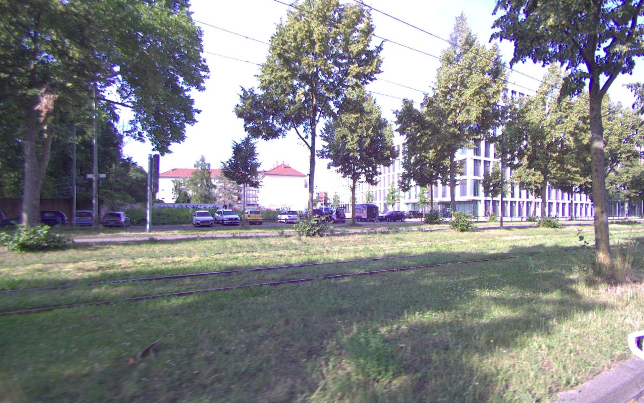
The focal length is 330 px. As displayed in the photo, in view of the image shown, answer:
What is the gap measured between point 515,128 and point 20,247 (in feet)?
94.8

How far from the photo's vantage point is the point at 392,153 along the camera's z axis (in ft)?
98.1

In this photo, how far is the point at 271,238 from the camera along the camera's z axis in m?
13.2

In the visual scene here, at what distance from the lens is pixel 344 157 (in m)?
28.9

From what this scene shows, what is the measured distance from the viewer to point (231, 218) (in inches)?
1295

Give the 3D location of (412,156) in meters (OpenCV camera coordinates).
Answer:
(9.92, -5.13, 37.15)

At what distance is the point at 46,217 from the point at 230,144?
13193 mm

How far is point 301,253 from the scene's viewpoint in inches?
377

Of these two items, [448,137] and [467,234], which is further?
[448,137]

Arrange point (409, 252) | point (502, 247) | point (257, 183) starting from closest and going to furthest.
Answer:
point (409, 252) < point (502, 247) < point (257, 183)

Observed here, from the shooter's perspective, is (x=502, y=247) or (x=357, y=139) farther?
(x=357, y=139)

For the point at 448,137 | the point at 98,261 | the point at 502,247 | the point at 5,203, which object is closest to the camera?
the point at 98,261

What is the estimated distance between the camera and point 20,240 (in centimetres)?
961

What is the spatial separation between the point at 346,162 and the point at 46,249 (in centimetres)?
2210

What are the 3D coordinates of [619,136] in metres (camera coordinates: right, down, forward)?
(26.02, -5.72, 29.13)

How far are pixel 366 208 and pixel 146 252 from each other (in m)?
34.6

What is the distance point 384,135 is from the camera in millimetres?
27937

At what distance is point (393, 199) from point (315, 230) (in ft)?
194

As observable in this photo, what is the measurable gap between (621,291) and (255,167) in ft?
74.0

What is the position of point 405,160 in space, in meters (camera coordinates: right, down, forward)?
(8.11, -4.16, 32.95)

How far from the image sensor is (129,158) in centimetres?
7927

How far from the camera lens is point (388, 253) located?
32.2ft

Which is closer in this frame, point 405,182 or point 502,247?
point 502,247
